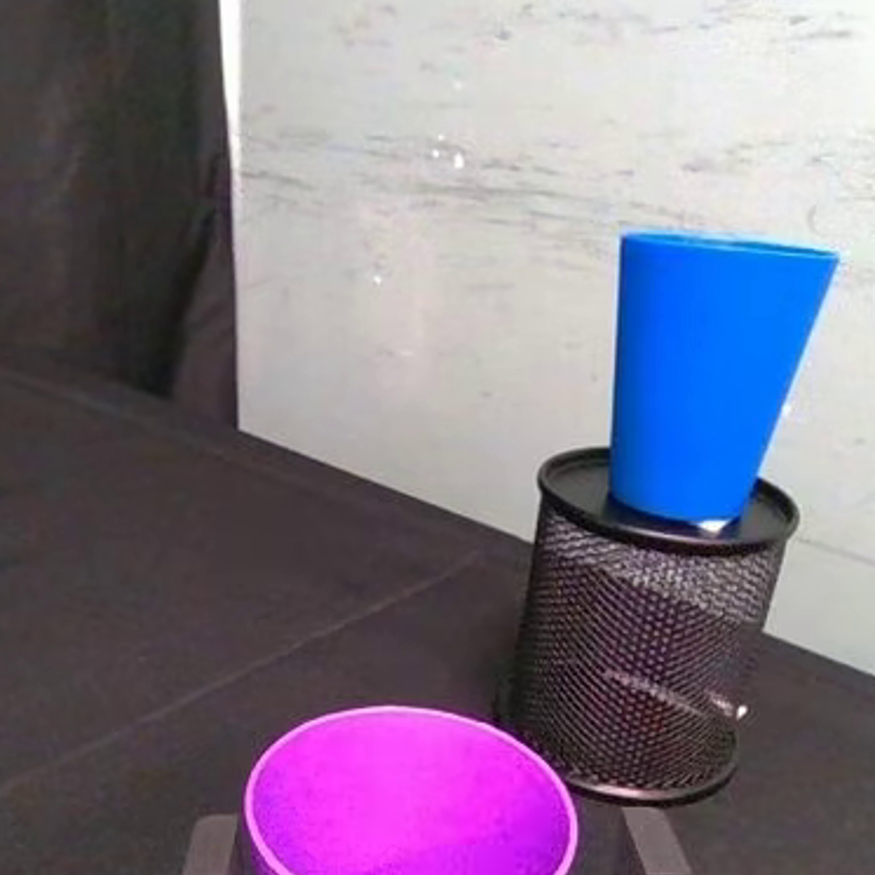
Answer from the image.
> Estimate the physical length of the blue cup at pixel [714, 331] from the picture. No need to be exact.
84 millimeters
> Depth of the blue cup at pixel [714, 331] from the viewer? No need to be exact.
258 millimeters
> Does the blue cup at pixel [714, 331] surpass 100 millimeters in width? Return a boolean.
false
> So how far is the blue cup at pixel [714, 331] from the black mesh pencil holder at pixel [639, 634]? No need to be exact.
93 millimeters
